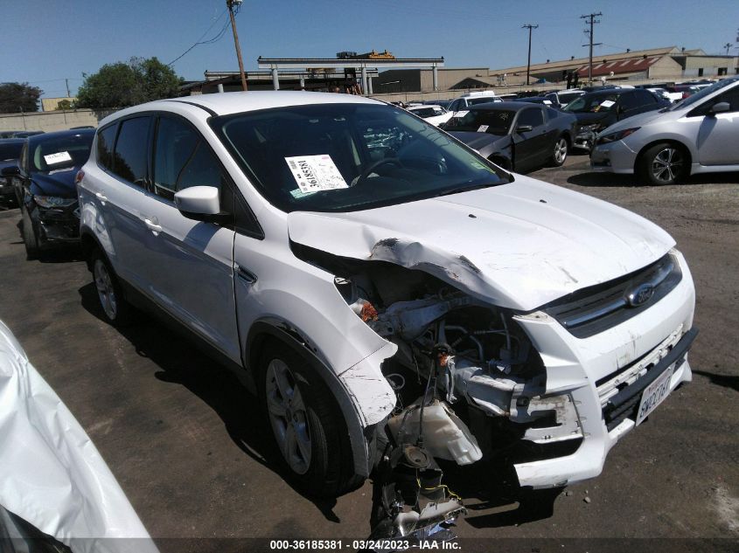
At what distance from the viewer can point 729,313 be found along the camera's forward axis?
4.11 meters

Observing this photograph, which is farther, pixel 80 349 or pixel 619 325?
pixel 80 349

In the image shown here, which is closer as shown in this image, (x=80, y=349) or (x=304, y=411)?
(x=304, y=411)

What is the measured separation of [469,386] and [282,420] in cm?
105

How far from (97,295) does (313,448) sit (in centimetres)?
453

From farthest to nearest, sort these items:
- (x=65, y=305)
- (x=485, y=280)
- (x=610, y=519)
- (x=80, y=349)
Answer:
(x=65, y=305) > (x=80, y=349) > (x=610, y=519) > (x=485, y=280)

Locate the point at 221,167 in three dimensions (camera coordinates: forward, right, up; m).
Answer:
(2.85, -0.77, 0.57)

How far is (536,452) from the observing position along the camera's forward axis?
2.12 meters

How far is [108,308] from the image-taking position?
192 inches

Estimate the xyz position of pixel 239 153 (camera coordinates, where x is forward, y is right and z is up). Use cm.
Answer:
(288, -69, 65)

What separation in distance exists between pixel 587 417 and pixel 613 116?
13014 mm

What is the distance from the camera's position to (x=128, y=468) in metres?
2.98

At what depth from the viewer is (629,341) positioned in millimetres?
2182

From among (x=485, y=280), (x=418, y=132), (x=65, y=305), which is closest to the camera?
(x=485, y=280)

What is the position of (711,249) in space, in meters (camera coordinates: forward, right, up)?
(5.52, 3.47, 0.27)

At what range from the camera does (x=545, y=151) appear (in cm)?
1118

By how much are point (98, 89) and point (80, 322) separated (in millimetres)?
61973

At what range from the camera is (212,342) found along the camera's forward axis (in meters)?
3.12

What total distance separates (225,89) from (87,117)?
11564mm

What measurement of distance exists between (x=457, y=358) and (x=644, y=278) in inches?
38.5

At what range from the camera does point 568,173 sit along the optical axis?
34.9 ft

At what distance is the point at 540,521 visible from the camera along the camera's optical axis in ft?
7.88
